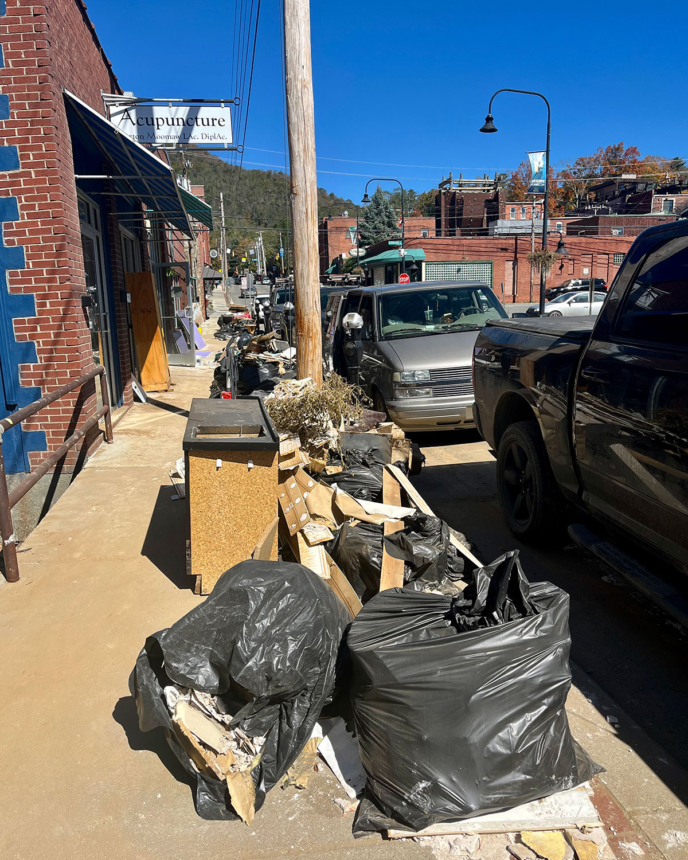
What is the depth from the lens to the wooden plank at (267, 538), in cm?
375.6
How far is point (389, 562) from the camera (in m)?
3.461
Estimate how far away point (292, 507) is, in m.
4.008
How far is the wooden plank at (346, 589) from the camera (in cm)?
346.7
